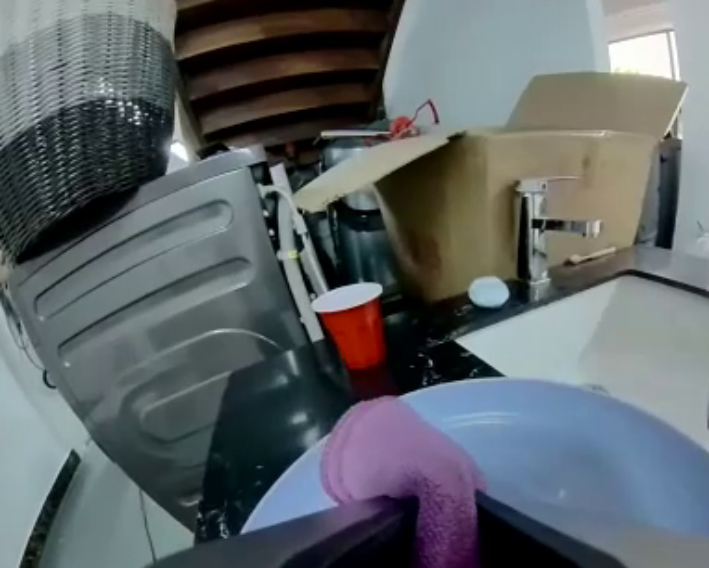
- From the camera's viewpoint, is the surface at [591, 411] closer in than the surface at [691, 325]?
- Yep
- Of the surface at [515, 249] and the surface at [327, 301], is the latter farther from the camera?
- Nope
- Estimate how far the surface at [206, 251] lies from the surface at [327, 301] in the physical scene. Reply in plain English.
- The surface at [327, 301] and the surface at [206, 251] are 272 millimetres apart.
- Give an estimate of the distance between the surface at [591, 411] and the surface at [477, 400]. Reply in plain English.
- The vector from the surface at [591, 411] to the surface at [477, 400] has a length of 78 millimetres.
- Please identify which of the surface at [557, 323] and the surface at [477, 400] is nearest the camera. Reply in plain English.
- Between the surface at [557, 323] and the surface at [477, 400], the one more in the foreground is the surface at [477, 400].
- Work out how far the surface at [206, 251] is from the camera's viewpoint. Reply in plain English.
- The range from the camera to the surface at [206, 251] is 472 millimetres.
- Kindly provide the distance between the surface at [691, 325] and the surface at [515, 249]. Reply in plain English.
- The real-world distance between the surface at [691, 325] and the surface at [515, 249] is approximately 354 millimetres.
